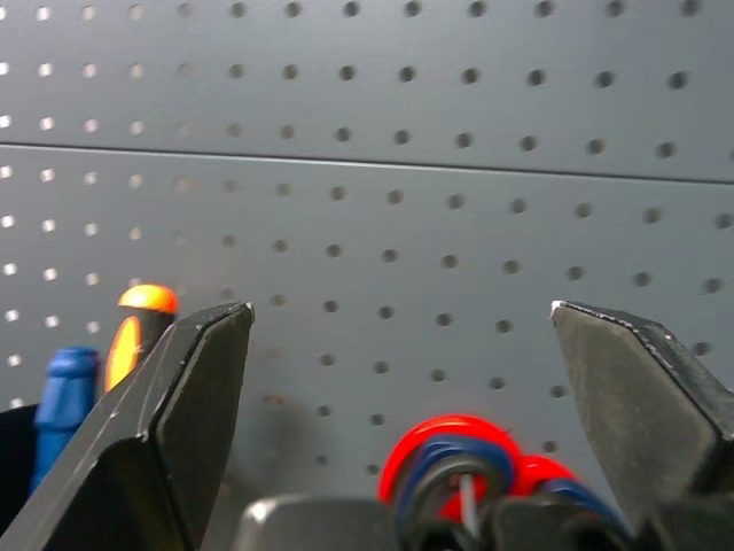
Checking the spot at pixel (236, 313) against the spot at pixel (358, 16), the farther from the camera turns out to be the spot at pixel (358, 16).
Taking depth into account, the spot at pixel (143, 233) and the orange-tipped handle at (141, 333) are 2.1 inches apart.
Of the spot at pixel (143, 233) and the orange-tipped handle at (141, 333), the more distant from the viewpoint is the spot at pixel (143, 233).
The z-distance from the camera to the spot at pixel (587, 217) is 6.8 inches.
When the spot at pixel (10, 270) and the spot at pixel (460, 239) are compared by distance to the camera, the closer is the spot at pixel (460, 239).
Relative to the camera, the spot at pixel (266, 341) sits at a depth of 8.1 inches.
From the spot at pixel (460, 239) to the spot at pixel (236, 313) it is 4.4 inches.
